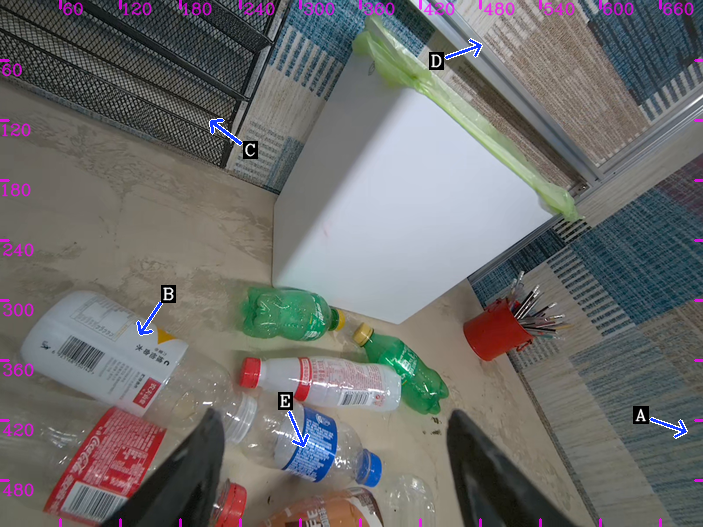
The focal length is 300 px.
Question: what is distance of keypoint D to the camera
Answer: About 458 millimetres

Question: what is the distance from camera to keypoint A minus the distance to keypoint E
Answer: About 283 millimetres

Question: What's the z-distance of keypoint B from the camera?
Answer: About 240 millimetres

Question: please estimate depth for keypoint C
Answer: About 449 millimetres

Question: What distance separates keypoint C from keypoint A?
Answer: About 947 millimetres

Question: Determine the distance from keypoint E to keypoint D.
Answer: About 562 millimetres

